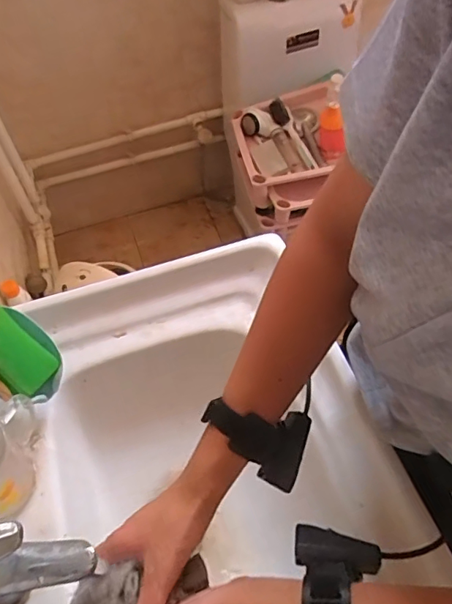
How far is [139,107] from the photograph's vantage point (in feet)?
5.05

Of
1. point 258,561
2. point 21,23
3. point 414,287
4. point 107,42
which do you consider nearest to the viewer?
point 414,287

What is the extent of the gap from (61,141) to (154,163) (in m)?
0.31

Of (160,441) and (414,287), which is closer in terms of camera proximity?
(414,287)

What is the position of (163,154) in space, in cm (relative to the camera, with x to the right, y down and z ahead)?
(-21.3, -49.9, 164.2)

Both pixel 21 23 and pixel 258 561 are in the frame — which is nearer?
pixel 258 561

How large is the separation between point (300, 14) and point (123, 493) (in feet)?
3.88

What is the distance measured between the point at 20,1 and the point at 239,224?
0.99 m

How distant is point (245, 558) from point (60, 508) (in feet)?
0.73

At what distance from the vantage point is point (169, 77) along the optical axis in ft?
5.01

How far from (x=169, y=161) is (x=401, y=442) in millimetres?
1401

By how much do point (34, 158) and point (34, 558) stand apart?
1353 millimetres

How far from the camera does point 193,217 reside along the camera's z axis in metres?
1.84

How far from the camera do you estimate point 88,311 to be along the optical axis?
613 mm

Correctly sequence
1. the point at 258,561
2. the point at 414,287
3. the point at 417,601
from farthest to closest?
1. the point at 258,561
2. the point at 417,601
3. the point at 414,287

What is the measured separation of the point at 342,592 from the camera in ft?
1.23

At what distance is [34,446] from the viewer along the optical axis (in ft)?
1.78

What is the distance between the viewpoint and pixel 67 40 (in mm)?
1333

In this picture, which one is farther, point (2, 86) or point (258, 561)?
point (2, 86)

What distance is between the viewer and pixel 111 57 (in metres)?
1.42

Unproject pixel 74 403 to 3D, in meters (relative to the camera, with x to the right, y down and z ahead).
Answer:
(-0.187, 0.125, 0.599)

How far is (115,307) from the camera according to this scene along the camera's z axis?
2.030 ft

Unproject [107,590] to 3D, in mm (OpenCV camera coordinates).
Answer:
(-100, 240, 408)
